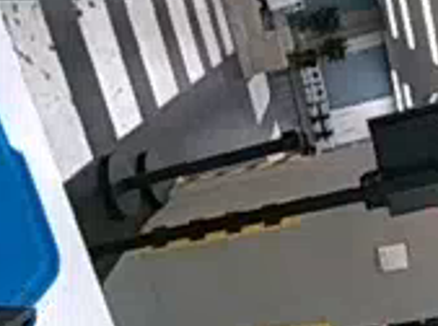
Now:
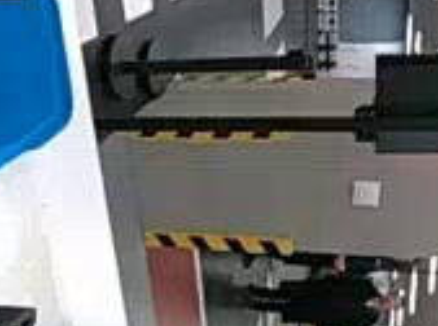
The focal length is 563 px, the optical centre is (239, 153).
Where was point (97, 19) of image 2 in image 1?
[89, 142]
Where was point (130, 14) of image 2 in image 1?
[121, 130]
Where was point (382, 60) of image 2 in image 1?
[374, 124]
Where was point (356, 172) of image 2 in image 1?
[377, 238]
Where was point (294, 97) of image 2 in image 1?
[298, 176]
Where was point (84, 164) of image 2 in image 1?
[87, 307]
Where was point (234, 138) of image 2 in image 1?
[246, 232]
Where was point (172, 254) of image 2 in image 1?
out of view
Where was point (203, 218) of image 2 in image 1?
[234, 318]
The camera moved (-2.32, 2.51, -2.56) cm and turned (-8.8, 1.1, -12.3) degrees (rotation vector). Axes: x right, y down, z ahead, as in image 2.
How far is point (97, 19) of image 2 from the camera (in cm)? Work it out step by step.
In image 1: (89, 142)
Lens distortion: small
Without the rotation = (89, 142) rotated by (8.8, -1.1, 12.3) degrees = (90, 21)
Parallax in x = 90 - 97 = -7 px, too small to triangulate
Depth by eye: about 246.0 cm
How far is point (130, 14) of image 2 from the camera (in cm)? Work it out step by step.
In image 1: (121, 130)
Lens distortion: small
Without the rotation = (121, 130) rotated by (8.8, -1.1, 12.3) degrees = (124, 16)
Parallax in x = 124 - 130 = -6 px, too small to triangulate
Depth by eye: about 282.1 cm
